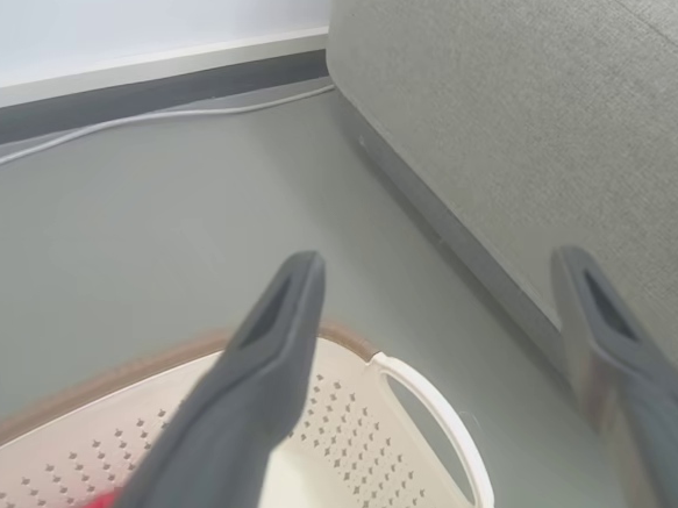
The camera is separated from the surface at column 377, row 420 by 351 millimeters.
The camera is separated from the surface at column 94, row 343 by 503 millimeters.
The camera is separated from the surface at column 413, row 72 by 469 millimeters.
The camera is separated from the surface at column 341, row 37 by 544 millimeters.
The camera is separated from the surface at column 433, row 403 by 311 millimeters.
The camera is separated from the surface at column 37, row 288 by 527 millimeters.
